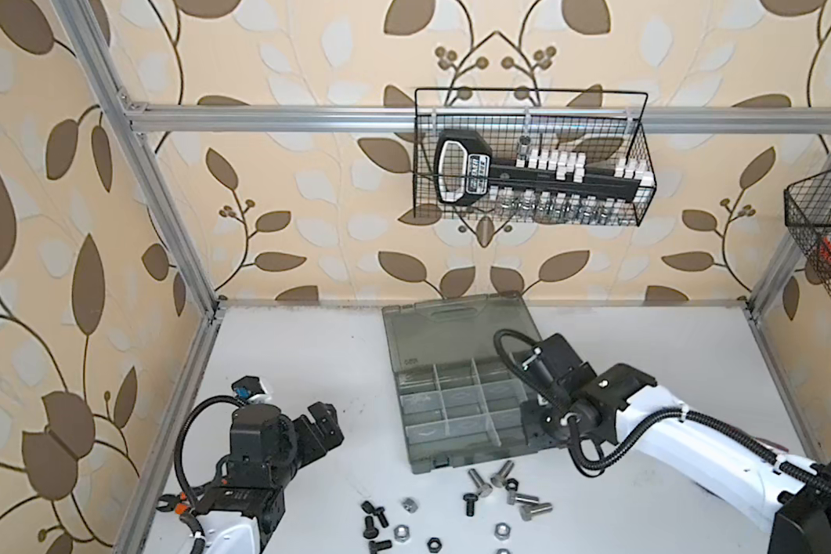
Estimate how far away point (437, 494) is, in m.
0.954
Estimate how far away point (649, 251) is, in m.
1.166
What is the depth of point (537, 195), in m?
0.879
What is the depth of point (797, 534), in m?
0.447
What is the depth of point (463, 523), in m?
0.921
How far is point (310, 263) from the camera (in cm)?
118.6
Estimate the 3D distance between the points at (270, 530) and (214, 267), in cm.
74.6
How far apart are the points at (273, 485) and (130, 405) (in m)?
0.489
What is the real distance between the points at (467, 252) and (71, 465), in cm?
76.6
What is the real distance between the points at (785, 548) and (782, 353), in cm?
86.6
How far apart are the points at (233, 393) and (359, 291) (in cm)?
53.8
